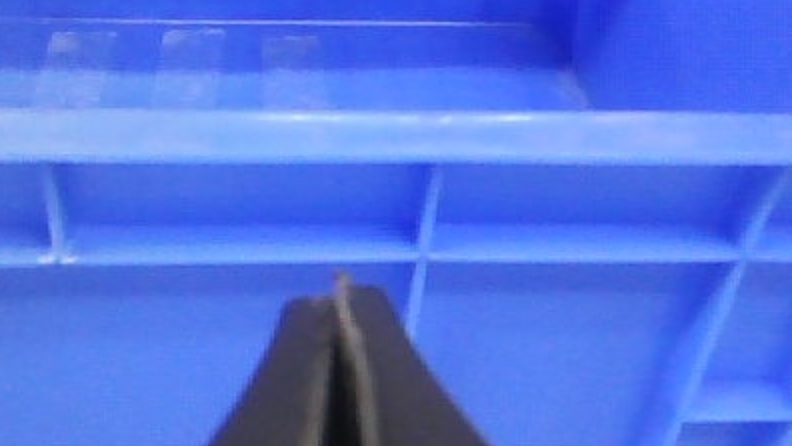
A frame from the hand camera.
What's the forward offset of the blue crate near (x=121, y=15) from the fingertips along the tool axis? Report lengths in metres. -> 0.37 metres.
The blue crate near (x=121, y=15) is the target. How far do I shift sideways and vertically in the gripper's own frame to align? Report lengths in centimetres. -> 10 centimetres left and 6 centimetres down.
